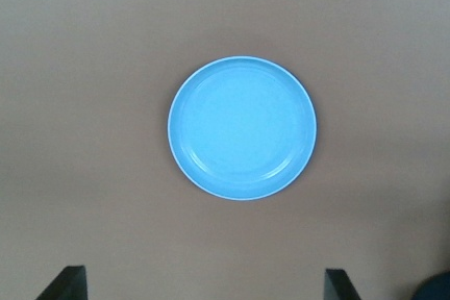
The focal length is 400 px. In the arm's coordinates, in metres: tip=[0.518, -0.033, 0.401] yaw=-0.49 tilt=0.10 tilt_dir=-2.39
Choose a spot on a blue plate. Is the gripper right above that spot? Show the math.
Blue plate: pixel (243, 129)
Going straight down, the gripper lands at: (234, 113)
Error right in the image ≈ 0.012 m
Error up in the image ≈ -0.023 m
Image right, in the arm's axes = (cos(yaw), sin(yaw)) = (cos(-0.49), sin(-0.49)) = (0.882, -0.471)
Image up, in the arm's axes = (-sin(yaw), cos(yaw)) = (0.471, 0.882)
Move = error right × image right + error up × image up = 0.012 × (0.882, -0.471) + (-0.023) × (0.471, 0.882) = (0.000, -0.026) m
Target = tip + move = (0.518, -0.033) + (0.000, -0.026) = (0.518, -0.059) m
Length of the move = √(0.000² + (-0.026)²) = 0.026 m
Lined up (within 0.02 m)? 0.026 ≥ 0.02, so no
